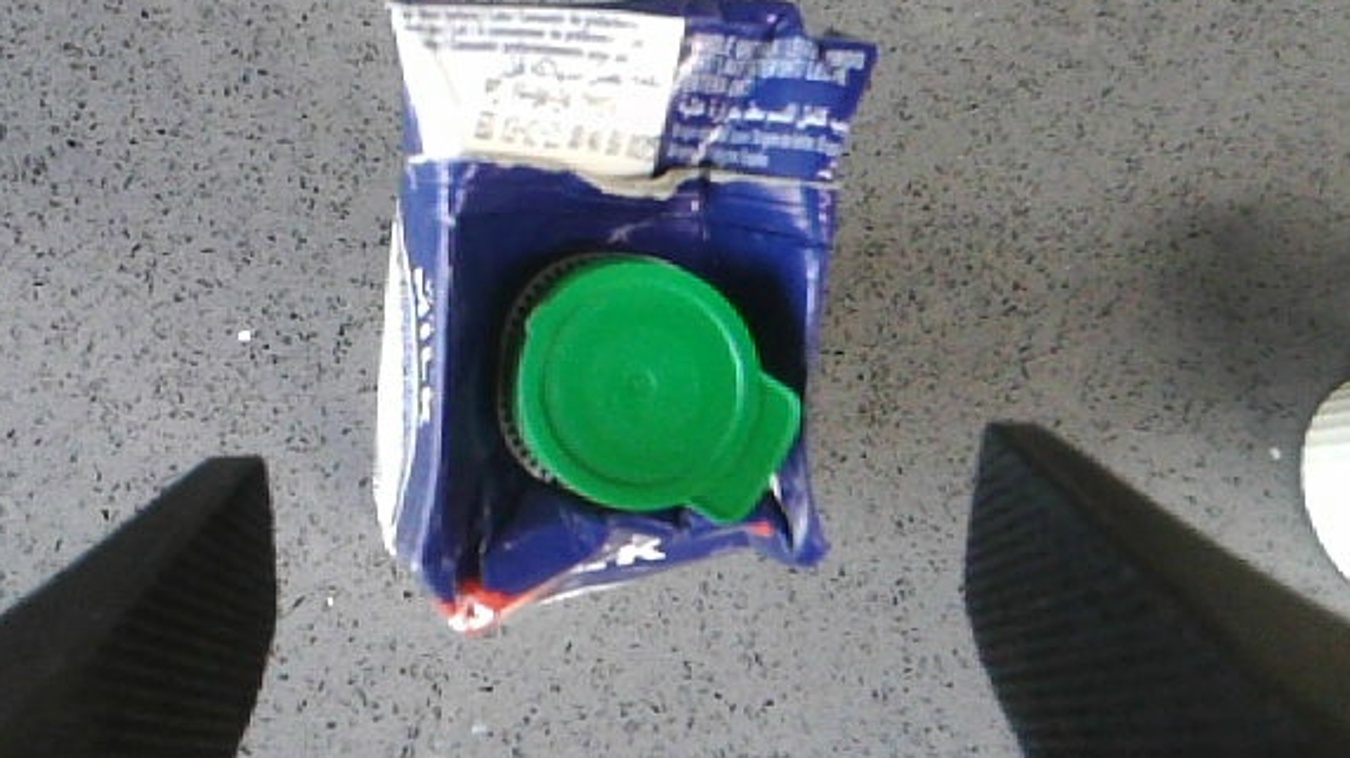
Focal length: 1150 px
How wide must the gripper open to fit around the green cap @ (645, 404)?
3.8cm
